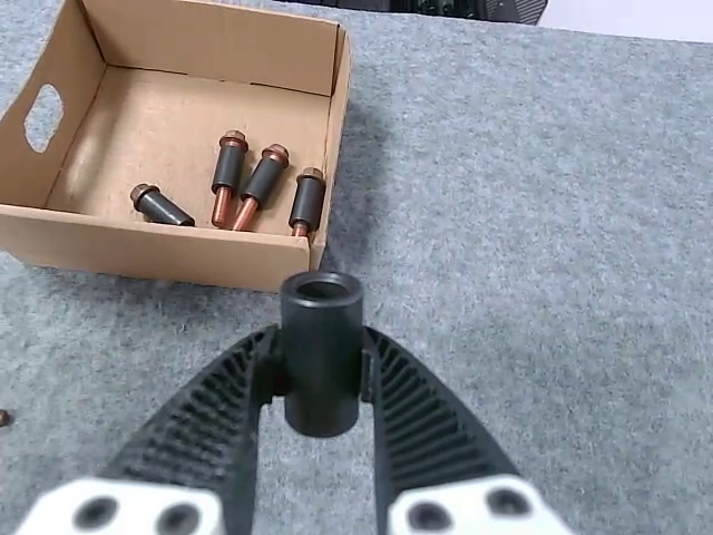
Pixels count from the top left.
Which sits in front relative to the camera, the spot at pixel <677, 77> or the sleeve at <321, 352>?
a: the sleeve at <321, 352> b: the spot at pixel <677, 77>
a
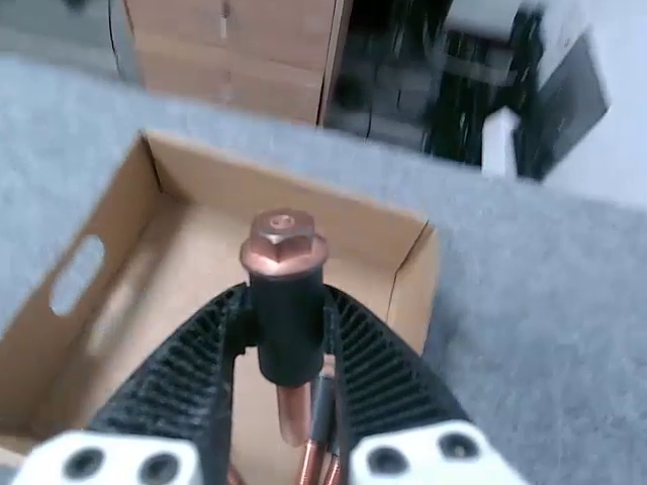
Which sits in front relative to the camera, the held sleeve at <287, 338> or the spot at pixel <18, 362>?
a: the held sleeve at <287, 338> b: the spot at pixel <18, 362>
a
